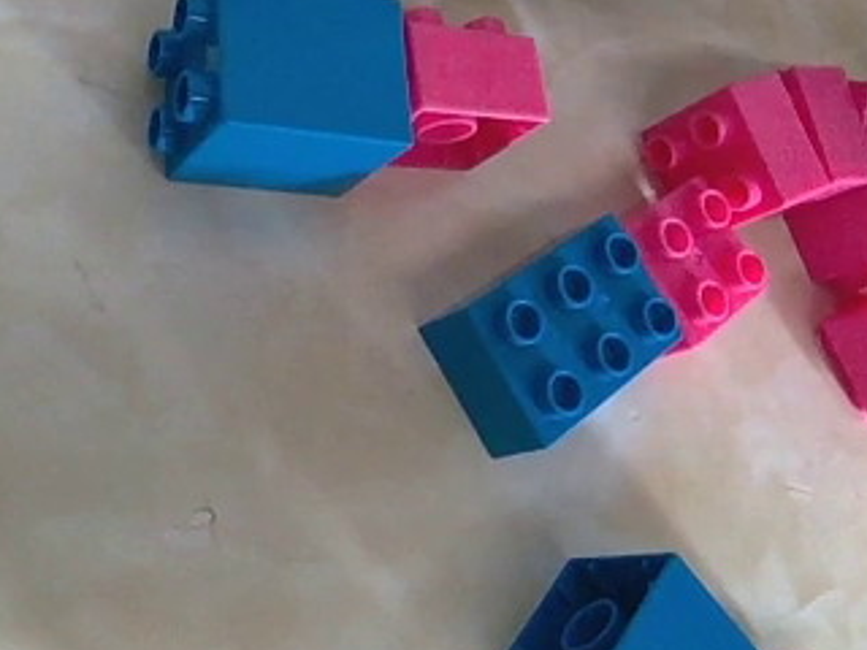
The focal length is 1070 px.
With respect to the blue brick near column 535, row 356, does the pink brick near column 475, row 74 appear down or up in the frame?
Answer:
Up.
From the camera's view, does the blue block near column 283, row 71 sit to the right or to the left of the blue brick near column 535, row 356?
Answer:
Left.
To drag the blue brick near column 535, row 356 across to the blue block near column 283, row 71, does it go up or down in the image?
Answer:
Up.
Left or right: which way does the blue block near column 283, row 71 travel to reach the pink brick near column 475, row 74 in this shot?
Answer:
Right.
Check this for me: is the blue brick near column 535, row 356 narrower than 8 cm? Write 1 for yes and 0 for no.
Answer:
1
